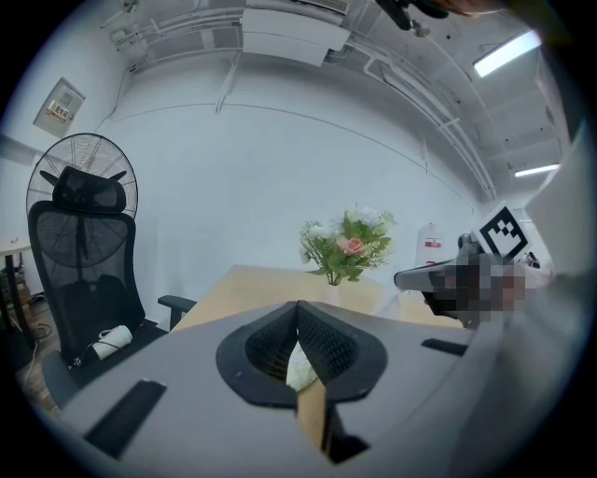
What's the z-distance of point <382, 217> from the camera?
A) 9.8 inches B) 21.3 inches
A
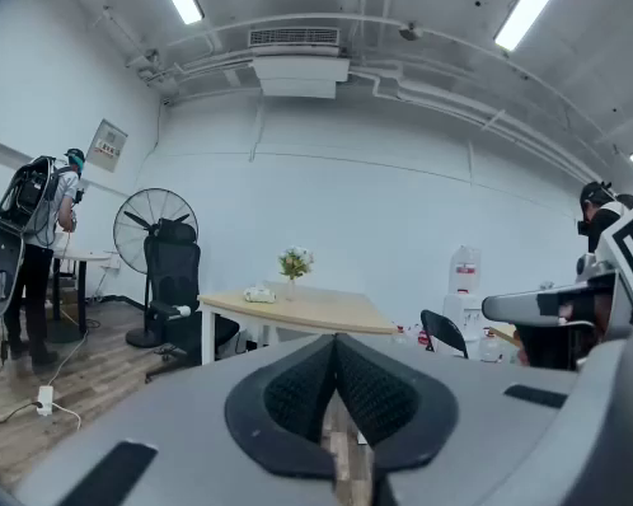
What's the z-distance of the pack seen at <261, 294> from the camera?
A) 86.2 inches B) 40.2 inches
B
